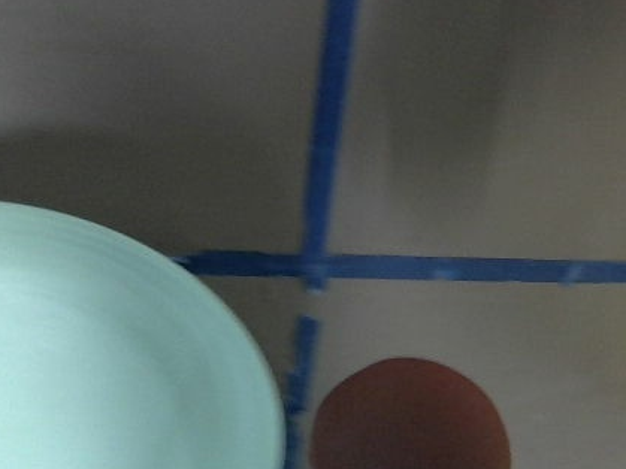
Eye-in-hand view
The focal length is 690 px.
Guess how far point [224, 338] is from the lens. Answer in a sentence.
The distance from the camera to point [224, 338] is 0.239 m.
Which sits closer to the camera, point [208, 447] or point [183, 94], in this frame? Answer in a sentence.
Of point [208, 447] and point [183, 94], the camera is closer to point [183, 94].
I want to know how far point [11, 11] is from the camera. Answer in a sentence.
The picture puts point [11, 11] at a depth of 0.212 m.
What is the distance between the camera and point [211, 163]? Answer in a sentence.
Looking through the camera, point [211, 163] is about 0.236 m away.
